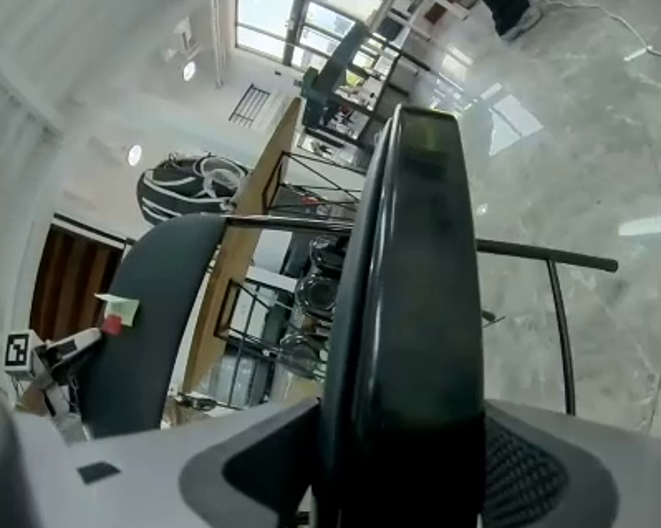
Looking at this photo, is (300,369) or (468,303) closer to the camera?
(468,303)

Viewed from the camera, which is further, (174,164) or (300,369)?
(300,369)

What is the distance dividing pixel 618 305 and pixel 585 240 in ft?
0.557

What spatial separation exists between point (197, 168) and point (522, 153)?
3.451ft

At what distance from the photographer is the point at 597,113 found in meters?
0.374

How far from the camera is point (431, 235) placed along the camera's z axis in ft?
0.328

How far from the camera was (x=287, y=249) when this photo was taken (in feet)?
7.669

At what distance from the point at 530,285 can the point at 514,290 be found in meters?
0.052

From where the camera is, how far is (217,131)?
6.008 ft

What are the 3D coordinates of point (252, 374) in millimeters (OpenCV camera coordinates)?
(-895, 1204, 2654)

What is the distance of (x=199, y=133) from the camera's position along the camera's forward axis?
1.808m

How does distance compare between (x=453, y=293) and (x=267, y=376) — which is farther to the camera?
(x=267, y=376)

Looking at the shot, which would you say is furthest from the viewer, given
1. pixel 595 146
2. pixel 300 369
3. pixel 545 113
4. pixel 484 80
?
pixel 300 369

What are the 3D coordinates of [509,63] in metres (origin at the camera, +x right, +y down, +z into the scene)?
(0.791, -0.997, 0.823)

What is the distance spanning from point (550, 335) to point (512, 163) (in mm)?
596

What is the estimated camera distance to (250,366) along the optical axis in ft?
8.805

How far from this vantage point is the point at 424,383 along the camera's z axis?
84mm

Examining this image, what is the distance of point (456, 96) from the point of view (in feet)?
4.176

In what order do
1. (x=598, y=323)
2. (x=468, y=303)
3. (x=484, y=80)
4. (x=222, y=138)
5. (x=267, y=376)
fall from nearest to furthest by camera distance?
(x=468, y=303), (x=598, y=323), (x=484, y=80), (x=222, y=138), (x=267, y=376)

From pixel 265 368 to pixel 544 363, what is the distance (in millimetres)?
2776

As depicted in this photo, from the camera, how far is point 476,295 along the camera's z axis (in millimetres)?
89

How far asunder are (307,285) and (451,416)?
160.6 centimetres

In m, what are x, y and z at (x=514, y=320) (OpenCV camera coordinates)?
(0.457, 0.142, 0.509)
